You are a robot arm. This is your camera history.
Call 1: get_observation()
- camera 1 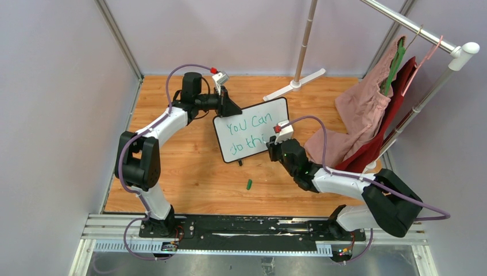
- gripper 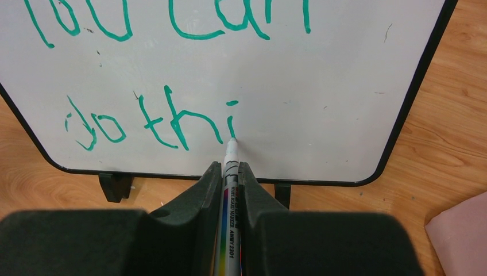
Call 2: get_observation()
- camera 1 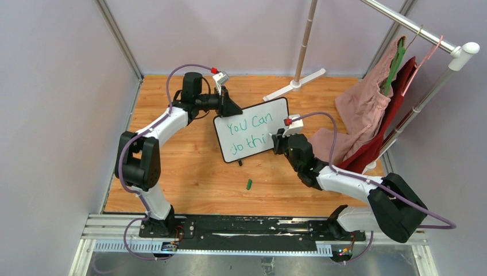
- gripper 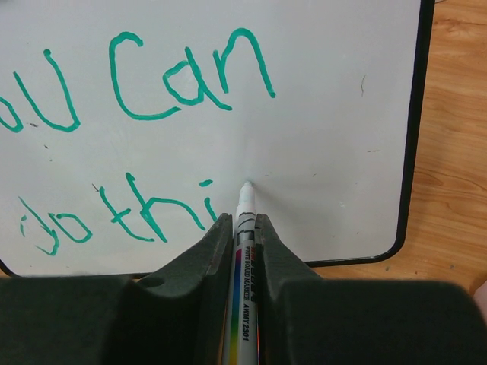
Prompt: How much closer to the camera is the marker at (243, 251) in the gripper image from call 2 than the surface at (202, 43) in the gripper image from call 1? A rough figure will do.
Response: 46 mm.

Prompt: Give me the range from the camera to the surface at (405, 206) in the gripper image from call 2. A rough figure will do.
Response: 209 mm.

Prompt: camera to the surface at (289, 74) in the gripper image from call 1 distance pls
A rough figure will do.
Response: 168 mm.

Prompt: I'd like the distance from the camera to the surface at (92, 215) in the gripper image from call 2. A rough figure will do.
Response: 241 mm.

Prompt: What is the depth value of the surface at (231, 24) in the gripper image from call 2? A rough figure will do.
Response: 157 mm.

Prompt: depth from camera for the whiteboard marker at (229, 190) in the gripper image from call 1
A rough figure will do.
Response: 118 mm.

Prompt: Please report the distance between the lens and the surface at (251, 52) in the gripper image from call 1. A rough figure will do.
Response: 163 mm.

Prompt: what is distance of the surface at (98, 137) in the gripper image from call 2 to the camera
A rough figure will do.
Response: 204 mm.

